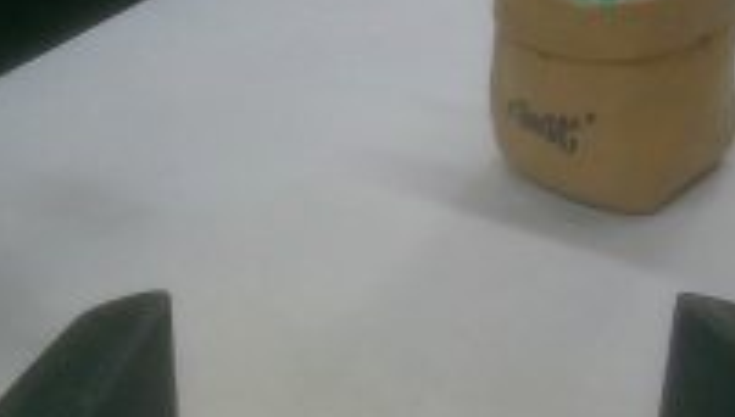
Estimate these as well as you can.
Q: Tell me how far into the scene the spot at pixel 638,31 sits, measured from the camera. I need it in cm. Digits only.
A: 23.6
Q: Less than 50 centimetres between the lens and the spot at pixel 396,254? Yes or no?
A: yes
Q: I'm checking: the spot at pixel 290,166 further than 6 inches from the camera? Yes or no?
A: yes
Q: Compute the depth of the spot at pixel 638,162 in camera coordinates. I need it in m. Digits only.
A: 0.259
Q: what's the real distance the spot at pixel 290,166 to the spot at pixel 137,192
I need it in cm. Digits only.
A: 7.4
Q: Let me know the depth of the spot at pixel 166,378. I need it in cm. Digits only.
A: 9.0
